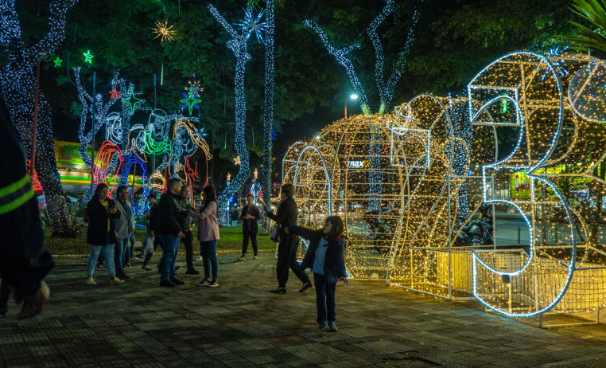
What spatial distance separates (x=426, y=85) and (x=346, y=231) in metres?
7.69

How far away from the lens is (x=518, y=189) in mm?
8459

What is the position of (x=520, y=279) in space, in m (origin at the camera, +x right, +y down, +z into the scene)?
(3.53, 1.54, 8.40)

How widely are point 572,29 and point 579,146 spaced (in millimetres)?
5960

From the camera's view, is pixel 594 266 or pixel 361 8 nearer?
pixel 594 266

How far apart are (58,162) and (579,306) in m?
36.0

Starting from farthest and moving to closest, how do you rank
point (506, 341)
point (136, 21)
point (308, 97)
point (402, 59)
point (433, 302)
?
point (308, 97)
point (136, 21)
point (402, 59)
point (433, 302)
point (506, 341)

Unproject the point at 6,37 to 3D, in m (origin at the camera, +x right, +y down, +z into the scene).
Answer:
(-8.81, -4.36, 15.42)

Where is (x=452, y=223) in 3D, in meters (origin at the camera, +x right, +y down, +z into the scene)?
(3.38, 0.89, 11.69)

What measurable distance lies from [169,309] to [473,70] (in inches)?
468

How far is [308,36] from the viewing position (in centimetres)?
2552

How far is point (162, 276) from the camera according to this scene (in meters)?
9.62

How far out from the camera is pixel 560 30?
40.7 feet

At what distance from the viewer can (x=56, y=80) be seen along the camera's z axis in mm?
24074

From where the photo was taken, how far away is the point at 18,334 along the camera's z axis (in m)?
5.89

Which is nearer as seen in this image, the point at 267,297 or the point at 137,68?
the point at 267,297

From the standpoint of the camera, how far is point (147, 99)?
3047cm

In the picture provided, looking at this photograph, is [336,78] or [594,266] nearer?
[594,266]

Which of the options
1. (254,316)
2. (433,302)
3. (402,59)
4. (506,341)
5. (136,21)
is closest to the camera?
(506,341)

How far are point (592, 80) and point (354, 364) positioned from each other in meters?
4.07

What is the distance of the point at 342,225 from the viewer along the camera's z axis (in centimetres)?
666

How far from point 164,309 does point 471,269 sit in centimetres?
528

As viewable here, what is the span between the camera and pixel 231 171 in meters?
44.9
